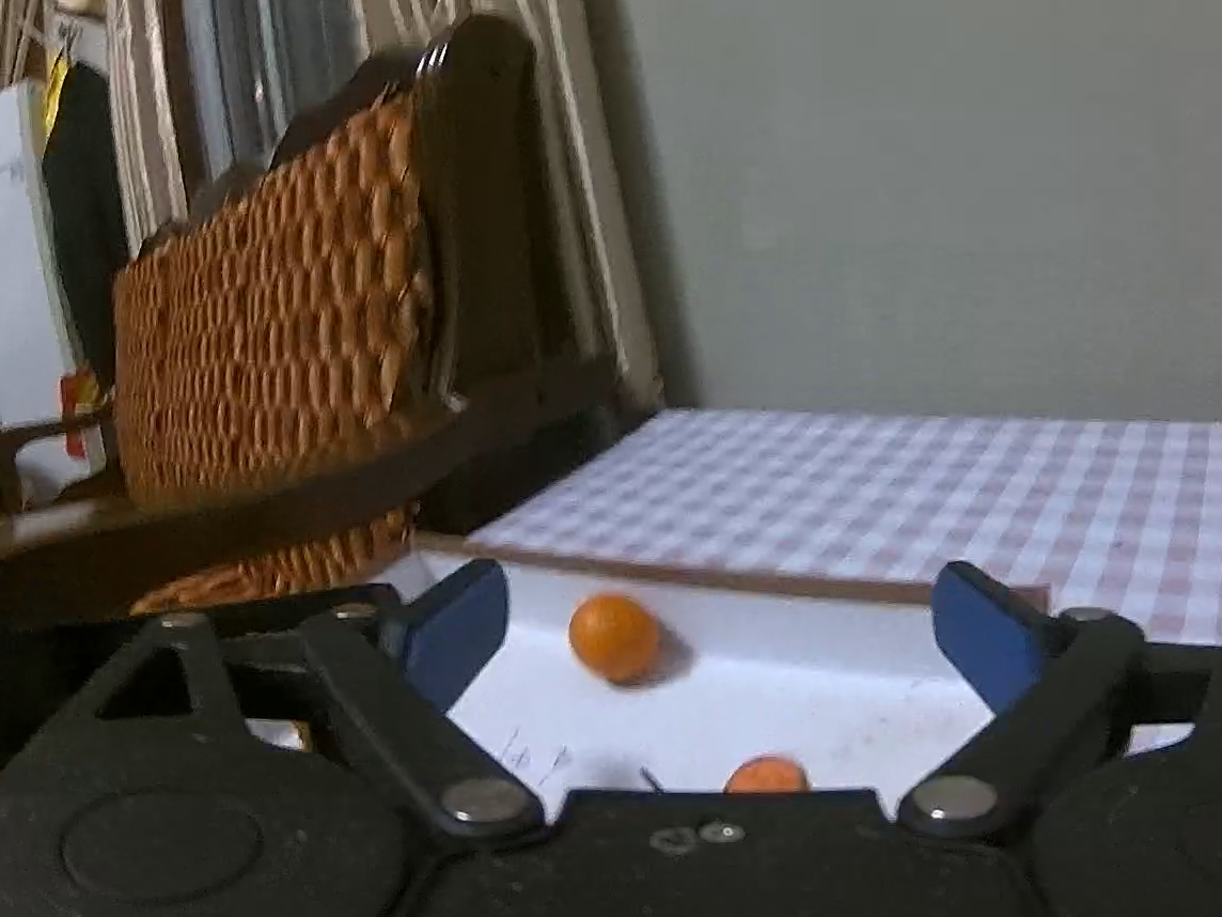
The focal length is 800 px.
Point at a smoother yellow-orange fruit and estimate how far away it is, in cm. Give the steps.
Position in the image: (614, 635)
Endpoints: (577, 608), (653, 665)
Apparent span = √((653 - 577)² + (665 - 608)²) = 95 px
Actual span ≈ 4.0 cm
Depth = focal length · actual span / apparent span = 800 · 4.0 / 95 = 33.7 cm
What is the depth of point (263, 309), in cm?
86.4
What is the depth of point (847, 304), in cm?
64.5
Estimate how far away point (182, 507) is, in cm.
39.8
